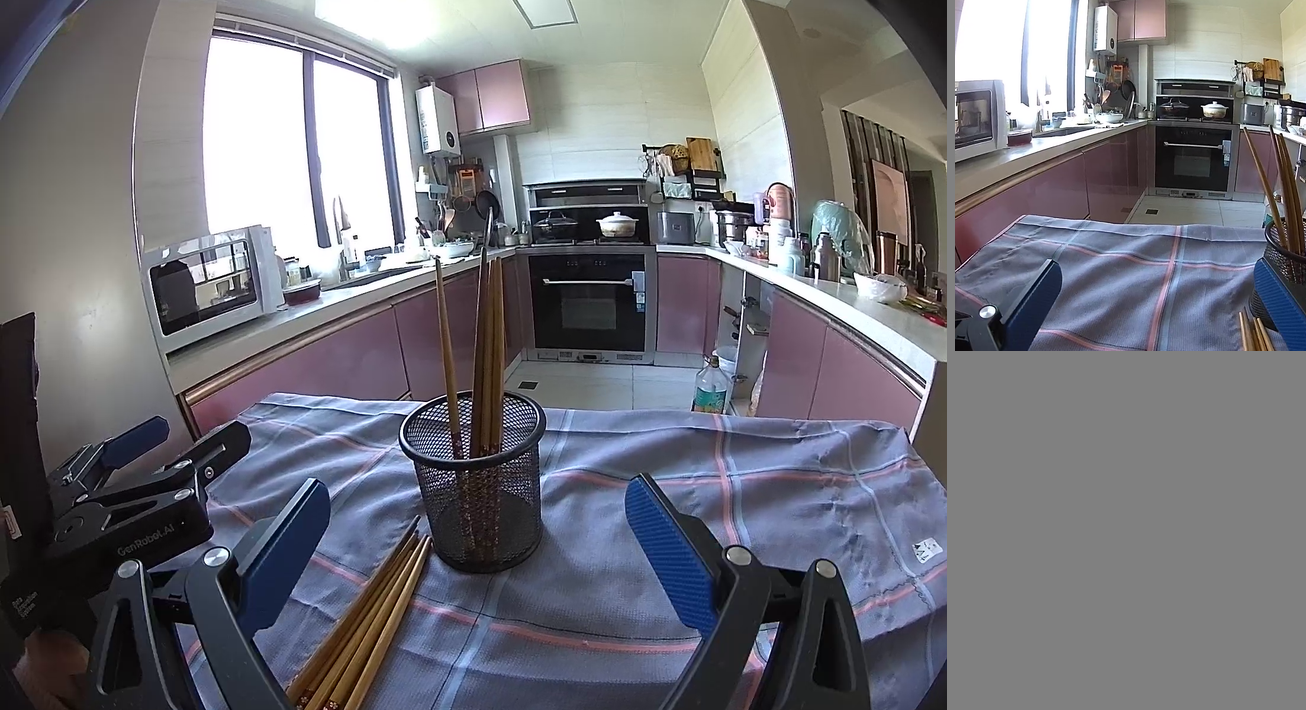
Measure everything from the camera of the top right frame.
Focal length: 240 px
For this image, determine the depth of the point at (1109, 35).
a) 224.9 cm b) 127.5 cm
a

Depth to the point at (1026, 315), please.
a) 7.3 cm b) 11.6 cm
a

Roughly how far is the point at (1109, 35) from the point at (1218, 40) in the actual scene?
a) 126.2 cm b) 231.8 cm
a

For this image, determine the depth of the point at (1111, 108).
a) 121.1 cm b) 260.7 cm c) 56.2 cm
b

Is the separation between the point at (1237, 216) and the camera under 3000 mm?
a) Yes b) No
a

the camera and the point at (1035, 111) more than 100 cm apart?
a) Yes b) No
a

